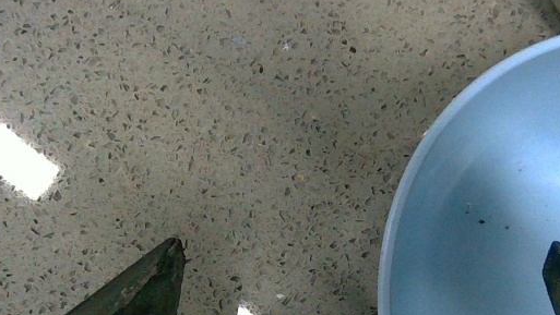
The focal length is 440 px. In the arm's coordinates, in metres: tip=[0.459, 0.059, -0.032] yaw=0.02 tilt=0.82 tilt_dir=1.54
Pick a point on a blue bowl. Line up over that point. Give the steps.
Blue bowl: pixel (550, 150)
Going straight down, the gripper lands at: (364, 255)
Gap right in the image ≈ 0.070 m
Gap up in the image ≈ 0.041 m
Image right, in the arm's axes = (cos(yaw), sin(yaw)) = (cos(0.02), sin(0.02)) = (1.000, 0.020)
Image up, in the arm's axes = (-sin(yaw), cos(yaw)) = (-0.020, 1.000)
Move = gap right × image right + gap up × image up = 0.070 × (1.000, 0.020) + 0.041 × (-0.020, 1.000) = (0.069, 0.042) m
Target = tip + move = (0.459, 0.059) + (0.069, 0.042) = (0.528, 0.101) m
Length of the move = √(0.069² + 0.042²) = 0.081 m
Lined up before moving (within 0.02 m)? 0.081 ≥ 0.02, so no
